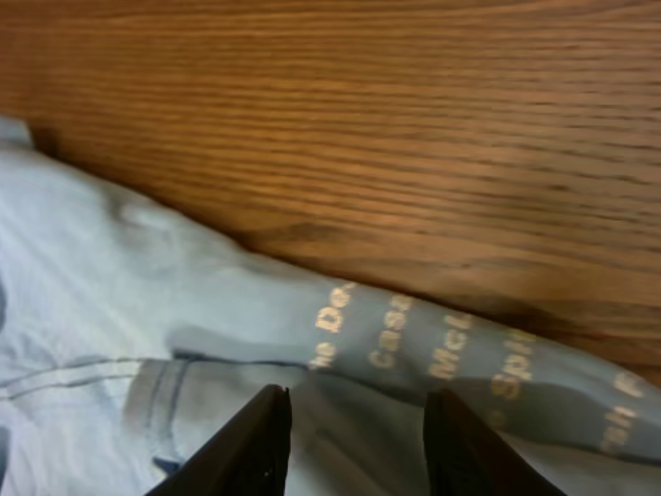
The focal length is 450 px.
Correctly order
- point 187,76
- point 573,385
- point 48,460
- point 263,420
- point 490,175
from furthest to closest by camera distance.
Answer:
1. point 48,460
2. point 187,76
3. point 490,175
4. point 573,385
5. point 263,420

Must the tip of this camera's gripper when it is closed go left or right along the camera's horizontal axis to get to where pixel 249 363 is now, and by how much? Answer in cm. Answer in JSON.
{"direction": "left", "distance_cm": 3.4}

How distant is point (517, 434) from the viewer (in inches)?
5.26

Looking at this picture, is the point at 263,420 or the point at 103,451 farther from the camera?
the point at 103,451

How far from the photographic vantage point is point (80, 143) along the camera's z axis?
233mm

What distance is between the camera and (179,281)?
0.171 meters

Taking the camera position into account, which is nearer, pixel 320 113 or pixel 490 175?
pixel 490 175

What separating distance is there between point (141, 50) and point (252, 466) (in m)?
0.208

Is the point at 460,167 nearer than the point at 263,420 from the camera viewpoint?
No

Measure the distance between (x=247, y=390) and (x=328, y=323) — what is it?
0.038 m

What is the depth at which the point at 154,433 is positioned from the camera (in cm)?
17.0

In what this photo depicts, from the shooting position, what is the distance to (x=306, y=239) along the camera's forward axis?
0.592 ft

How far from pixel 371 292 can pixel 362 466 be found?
2.14 inches

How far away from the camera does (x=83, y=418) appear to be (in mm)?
220

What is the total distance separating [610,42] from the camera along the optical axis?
0.134 m

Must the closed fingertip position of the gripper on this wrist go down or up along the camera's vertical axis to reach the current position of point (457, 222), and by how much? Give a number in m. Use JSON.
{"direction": "up", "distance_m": 0.043}

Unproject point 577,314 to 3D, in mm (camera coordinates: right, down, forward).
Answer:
(80, 22, 140)

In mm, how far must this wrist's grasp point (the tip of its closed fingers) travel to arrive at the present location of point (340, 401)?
56

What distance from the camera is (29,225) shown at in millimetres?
199

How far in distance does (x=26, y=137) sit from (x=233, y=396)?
0.560 ft

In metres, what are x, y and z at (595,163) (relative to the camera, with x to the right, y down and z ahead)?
(0.084, -0.027, 0.136)

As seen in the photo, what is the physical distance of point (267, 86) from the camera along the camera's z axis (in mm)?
186

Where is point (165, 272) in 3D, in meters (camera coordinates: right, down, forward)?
(-0.062, 0.009, 0.173)

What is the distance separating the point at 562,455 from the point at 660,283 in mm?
60

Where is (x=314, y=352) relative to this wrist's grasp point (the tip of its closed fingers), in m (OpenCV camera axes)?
(-0.010, 0.001, 0.058)

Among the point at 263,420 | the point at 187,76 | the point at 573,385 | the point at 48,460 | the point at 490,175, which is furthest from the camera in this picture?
the point at 48,460
